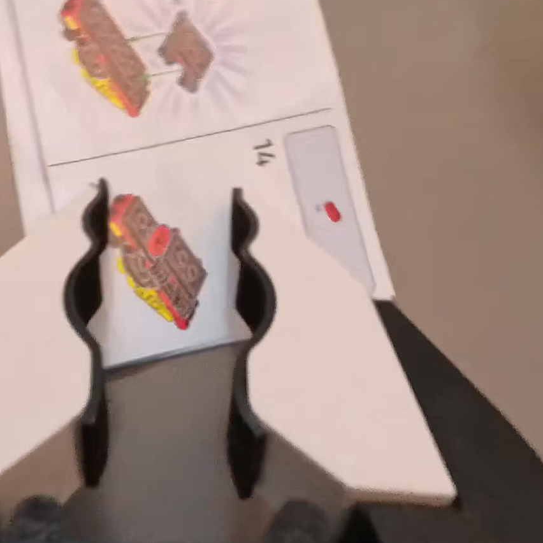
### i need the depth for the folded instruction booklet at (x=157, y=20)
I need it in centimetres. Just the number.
15.7

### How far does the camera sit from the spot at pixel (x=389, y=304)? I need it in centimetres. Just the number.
9.8

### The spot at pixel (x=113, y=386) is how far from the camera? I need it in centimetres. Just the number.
14.3

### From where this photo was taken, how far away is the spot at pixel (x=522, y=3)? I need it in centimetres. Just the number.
20.6

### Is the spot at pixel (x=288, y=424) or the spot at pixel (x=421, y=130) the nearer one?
spot at pixel (x=288, y=424)

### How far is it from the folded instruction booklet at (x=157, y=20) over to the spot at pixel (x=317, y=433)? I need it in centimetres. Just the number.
14.0

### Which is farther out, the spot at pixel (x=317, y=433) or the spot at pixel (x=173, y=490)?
spot at pixel (x=173, y=490)

